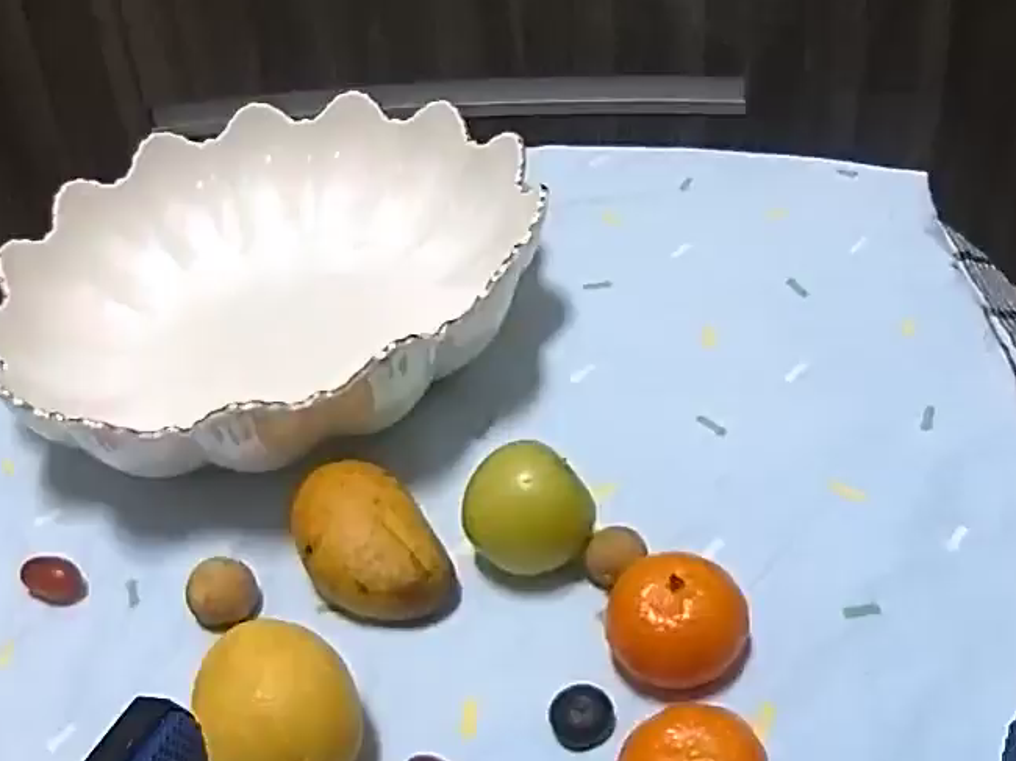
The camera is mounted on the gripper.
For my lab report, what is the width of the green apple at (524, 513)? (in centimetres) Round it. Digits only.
5
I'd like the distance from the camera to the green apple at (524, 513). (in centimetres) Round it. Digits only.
33
